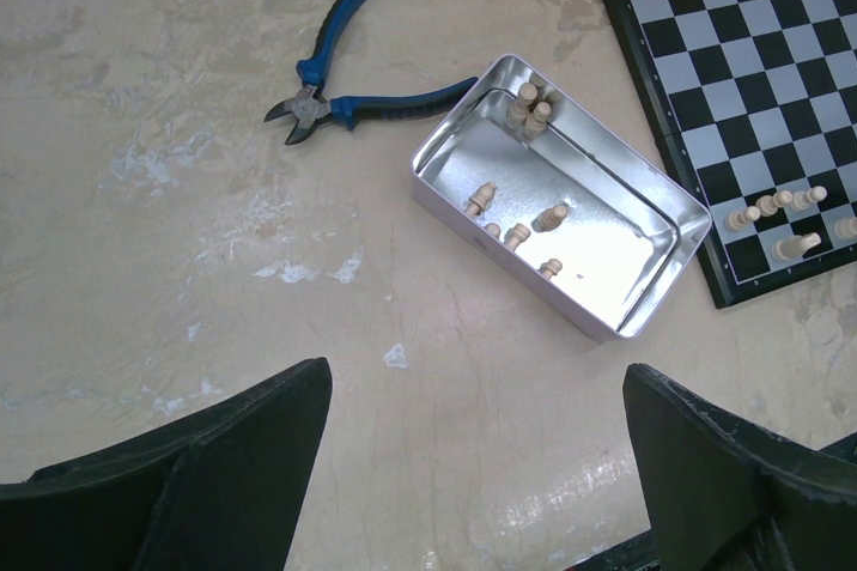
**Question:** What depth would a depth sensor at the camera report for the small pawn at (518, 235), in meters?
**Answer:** approximately 0.378 meters

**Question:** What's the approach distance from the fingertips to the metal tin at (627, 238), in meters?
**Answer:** approximately 0.216 meters

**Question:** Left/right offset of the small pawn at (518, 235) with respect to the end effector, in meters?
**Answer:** right by 0.019 meters

